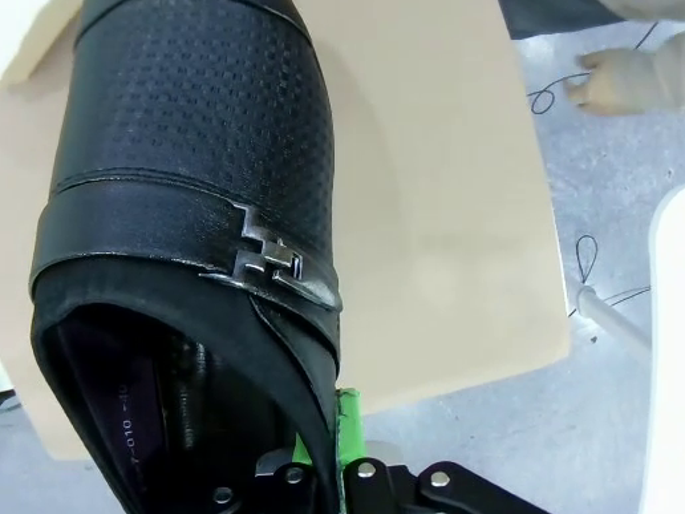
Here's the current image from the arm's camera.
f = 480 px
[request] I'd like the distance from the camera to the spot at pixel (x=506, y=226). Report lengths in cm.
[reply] 38.8 centimetres.
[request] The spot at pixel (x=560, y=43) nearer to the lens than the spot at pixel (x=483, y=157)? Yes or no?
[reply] No.
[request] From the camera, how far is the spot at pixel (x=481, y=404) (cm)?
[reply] 140.6 centimetres.
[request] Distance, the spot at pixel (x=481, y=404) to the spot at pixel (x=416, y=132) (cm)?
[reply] 123.1 centimetres.
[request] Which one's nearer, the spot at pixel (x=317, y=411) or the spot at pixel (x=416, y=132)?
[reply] The spot at pixel (x=317, y=411).
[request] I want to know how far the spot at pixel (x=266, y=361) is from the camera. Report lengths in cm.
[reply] 9.9 centimetres.
